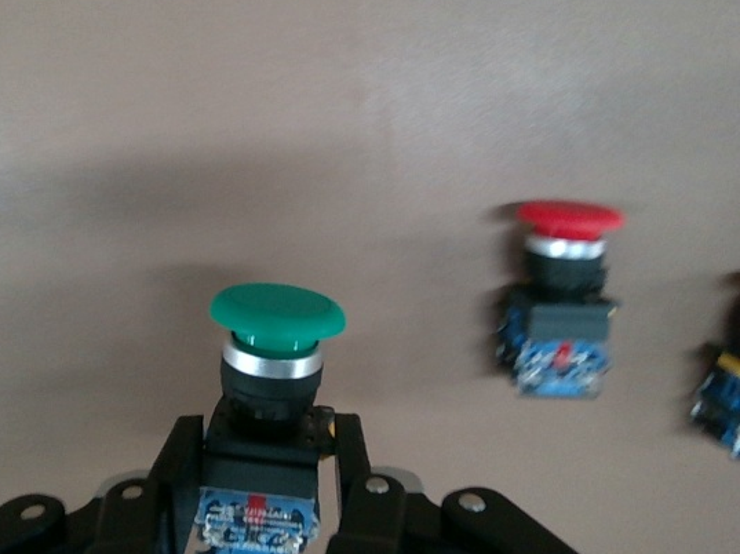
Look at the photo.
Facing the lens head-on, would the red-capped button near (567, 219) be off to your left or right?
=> Left
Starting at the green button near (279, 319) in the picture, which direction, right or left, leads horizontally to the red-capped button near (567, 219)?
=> Right
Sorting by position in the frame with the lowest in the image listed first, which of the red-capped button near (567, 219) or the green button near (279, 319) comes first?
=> The green button
